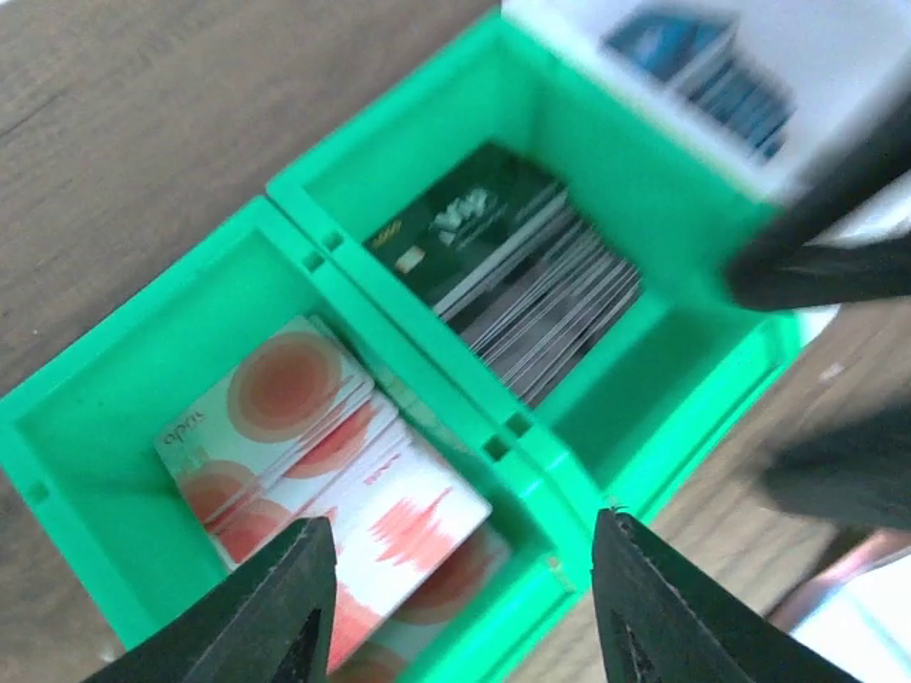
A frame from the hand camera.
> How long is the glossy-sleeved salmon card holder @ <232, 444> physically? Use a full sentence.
The maximum extent of the glossy-sleeved salmon card holder @ <232, 444> is roughly 86mm.
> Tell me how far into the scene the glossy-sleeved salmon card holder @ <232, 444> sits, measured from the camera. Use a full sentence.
Seen from the camera, the glossy-sleeved salmon card holder @ <232, 444> lies at a depth of 228mm.
